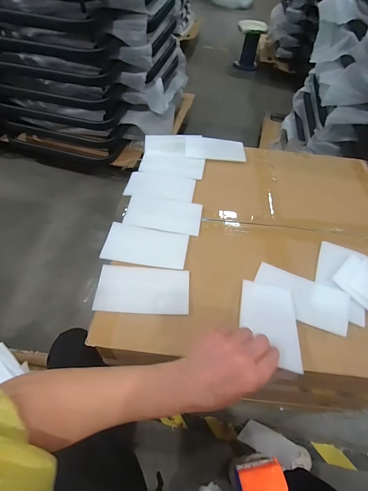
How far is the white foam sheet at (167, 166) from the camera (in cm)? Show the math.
Endpoints: (141, 160), (203, 169)
Actual size ≈ 14.6 cm
Size in the image = √((203 - 141)² + (169 - 160)²) = 63 px
Focal length ≈ 270 px
Depth = focal length × actual size / size in the image = 270 × 14.6 / 63 = 62.6 cm
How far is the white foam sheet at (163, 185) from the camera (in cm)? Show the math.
Endpoints: (127, 183), (194, 191)
Actual size ≈ 14.4 cm
Size in the image = √((194 - 127)² + (191 - 183)²) = 67 px
Depth = focal length × actual size / size in the image = 270 × 14.4 / 67 = 58.0 cm
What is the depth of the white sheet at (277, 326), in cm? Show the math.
Endpoints: (243, 280), (302, 374)
Actual size ≈ 15.7 cm
Size in the image = √((302 - 243)² + (374 - 280)²) = 111 px
Depth = focal length × actual size / size in the image = 270 × 15.7 / 111 = 38.2 cm
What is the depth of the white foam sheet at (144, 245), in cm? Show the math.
Endpoints: (106, 240), (186, 255)
Actual size ≈ 14.4 cm
Size in the image = √((186 - 106)² + (255 - 240)²) = 81 px
Depth = focal length × actual size / size in the image = 270 × 14.4 / 81 = 48.0 cm
